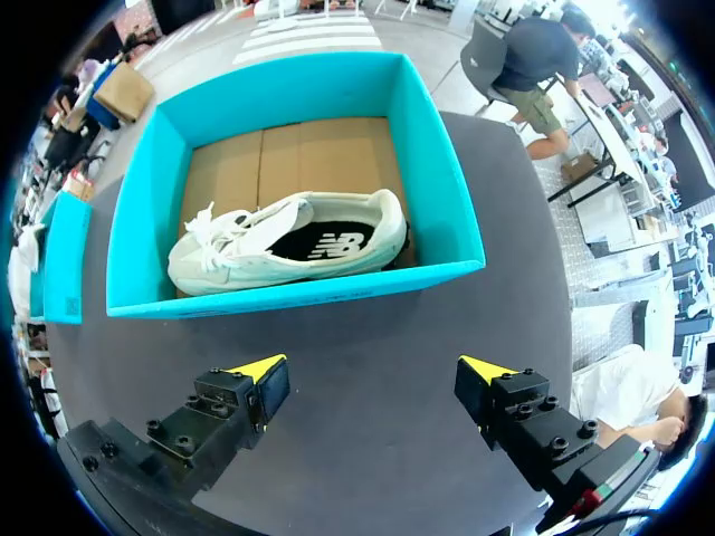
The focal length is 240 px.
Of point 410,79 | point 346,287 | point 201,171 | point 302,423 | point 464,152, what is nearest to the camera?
point 346,287

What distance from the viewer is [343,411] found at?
10.50 inches

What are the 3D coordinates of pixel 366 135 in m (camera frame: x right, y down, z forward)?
(-0.010, -0.220, 0.325)

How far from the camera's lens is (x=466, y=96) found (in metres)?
1.42

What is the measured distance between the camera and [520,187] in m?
0.36

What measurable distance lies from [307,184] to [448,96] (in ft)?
5.93

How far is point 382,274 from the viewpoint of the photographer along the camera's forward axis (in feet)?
0.52

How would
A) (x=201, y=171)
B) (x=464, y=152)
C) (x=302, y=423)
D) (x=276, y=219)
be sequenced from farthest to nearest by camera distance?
(x=464, y=152)
(x=201, y=171)
(x=302, y=423)
(x=276, y=219)

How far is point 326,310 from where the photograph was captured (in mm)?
285

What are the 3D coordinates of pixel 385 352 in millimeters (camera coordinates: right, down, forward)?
(16, 98, 286)

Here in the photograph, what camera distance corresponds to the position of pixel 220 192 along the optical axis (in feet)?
0.93

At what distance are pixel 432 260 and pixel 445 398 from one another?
0.19m

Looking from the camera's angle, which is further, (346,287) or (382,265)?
(382,265)

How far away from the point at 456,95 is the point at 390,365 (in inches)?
79.85

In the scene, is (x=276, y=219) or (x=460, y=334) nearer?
(x=276, y=219)

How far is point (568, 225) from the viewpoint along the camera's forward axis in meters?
1.32

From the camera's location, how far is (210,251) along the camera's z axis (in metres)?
0.19

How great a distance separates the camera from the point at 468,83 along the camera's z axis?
1.47m

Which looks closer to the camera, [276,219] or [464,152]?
[276,219]

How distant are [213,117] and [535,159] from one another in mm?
1544

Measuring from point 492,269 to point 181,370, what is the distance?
1.627 ft

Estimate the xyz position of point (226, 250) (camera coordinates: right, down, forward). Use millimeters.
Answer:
(-139, -23, 191)

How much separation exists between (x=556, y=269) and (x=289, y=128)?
53.4 cm
